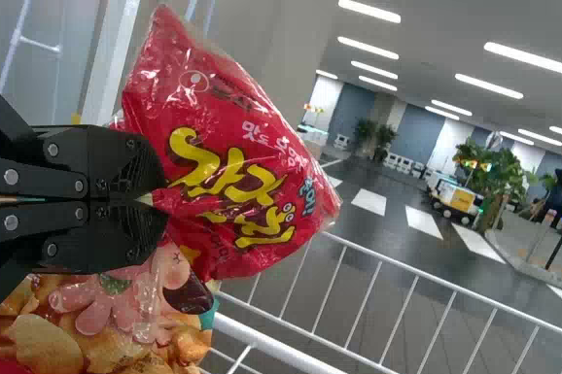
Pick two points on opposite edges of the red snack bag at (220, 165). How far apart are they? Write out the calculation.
Actual size ≈ 14.6 cm
Edge pixels: (140, 52), (284, 256)
Size in pixels = sqrt((284 - 140)^2 + (256 - 52)^2) = 250 px
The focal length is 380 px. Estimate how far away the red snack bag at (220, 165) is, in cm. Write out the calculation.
Depth = focal length * actual size / size in pixels = 380 * 14.6 / 250 = 22.2 cm
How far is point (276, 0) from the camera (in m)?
1.256
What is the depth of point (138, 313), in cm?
18.9
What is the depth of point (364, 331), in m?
0.742
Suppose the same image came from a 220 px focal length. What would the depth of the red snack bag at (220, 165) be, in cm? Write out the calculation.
Depth = focal length * actual size / size in pixels = 220 * 14.6 / 250 = 12.8 cm
